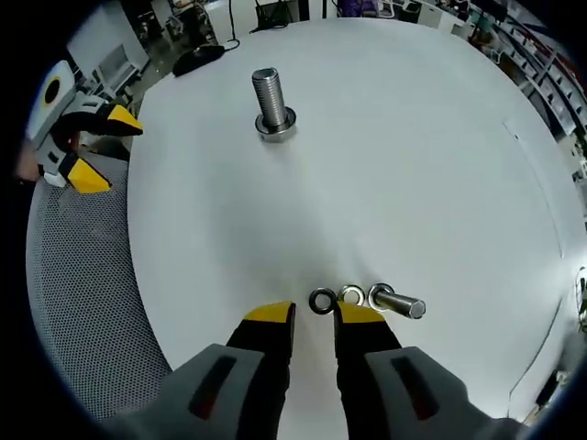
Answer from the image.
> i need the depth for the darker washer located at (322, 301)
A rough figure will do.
~129mm.
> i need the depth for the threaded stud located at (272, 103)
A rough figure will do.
~131mm.
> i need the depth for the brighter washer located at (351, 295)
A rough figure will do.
~129mm.
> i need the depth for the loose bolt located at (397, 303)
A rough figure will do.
~81mm.
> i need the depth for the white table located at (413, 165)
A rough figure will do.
~156mm.
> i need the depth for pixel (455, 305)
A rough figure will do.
~118mm.
